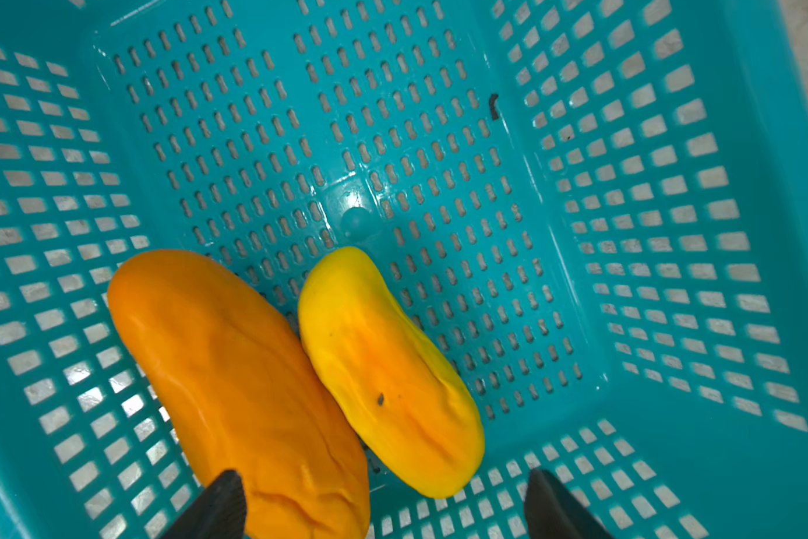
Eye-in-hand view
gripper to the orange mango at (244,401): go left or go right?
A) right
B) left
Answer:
B) left
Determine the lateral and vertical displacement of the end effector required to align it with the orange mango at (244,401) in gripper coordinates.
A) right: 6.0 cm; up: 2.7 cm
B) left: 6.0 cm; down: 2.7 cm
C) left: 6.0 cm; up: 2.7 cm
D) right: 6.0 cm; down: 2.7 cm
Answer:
B) left: 6.0 cm; down: 2.7 cm
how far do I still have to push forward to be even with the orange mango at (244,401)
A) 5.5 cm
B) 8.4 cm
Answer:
A) 5.5 cm
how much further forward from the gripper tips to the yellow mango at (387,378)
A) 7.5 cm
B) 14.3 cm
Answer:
A) 7.5 cm
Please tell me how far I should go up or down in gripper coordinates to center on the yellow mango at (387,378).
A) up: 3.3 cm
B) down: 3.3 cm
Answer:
B) down: 3.3 cm
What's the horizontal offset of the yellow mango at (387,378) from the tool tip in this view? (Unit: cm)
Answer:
left: 0.3 cm
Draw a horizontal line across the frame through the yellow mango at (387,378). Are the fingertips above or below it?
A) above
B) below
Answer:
B) below
